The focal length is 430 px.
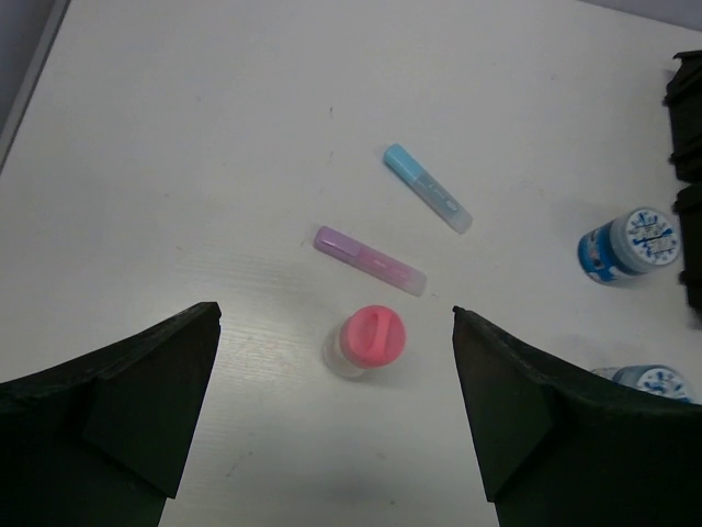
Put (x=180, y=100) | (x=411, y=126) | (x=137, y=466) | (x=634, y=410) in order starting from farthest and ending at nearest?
1. (x=411, y=126)
2. (x=180, y=100)
3. (x=137, y=466)
4. (x=634, y=410)

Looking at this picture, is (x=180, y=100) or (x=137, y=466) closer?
(x=137, y=466)

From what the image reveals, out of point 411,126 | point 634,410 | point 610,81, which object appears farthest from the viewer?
point 610,81

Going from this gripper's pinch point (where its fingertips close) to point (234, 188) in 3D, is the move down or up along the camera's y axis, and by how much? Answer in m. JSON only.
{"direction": "up", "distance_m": 0.096}

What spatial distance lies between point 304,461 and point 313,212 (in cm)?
23.5

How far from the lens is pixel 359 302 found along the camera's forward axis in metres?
0.422

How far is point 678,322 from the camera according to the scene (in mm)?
477

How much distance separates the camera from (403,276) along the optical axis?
425 millimetres

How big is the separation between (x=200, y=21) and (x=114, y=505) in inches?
20.66

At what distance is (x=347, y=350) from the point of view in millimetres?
296

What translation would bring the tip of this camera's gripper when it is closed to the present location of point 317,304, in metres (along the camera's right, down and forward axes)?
(-0.026, 0.019, 0.265)

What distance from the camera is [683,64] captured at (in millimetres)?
541

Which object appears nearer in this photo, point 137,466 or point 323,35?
point 137,466

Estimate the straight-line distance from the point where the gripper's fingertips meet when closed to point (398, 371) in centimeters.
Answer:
27.8

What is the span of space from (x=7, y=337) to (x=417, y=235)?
38.5 centimetres

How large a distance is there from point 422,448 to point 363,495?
0.067 meters

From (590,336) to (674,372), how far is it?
84 mm

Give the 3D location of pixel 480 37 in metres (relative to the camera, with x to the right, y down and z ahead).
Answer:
(0.165, -0.292, 0.543)

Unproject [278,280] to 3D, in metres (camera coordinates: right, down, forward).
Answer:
(-0.070, 0.012, 0.415)

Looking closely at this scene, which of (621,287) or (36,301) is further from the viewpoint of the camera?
(621,287)

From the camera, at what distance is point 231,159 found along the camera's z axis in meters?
0.441

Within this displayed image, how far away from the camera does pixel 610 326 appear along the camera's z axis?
0.461 meters

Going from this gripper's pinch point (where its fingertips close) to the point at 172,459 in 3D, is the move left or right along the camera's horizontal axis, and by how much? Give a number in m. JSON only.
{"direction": "left", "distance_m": 0.041}

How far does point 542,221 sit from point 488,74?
19.8 centimetres

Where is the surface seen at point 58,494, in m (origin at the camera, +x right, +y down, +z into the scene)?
(-0.049, 0.038, 0.072)

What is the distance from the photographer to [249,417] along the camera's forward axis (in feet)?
1.240

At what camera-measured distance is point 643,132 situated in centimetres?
54.6
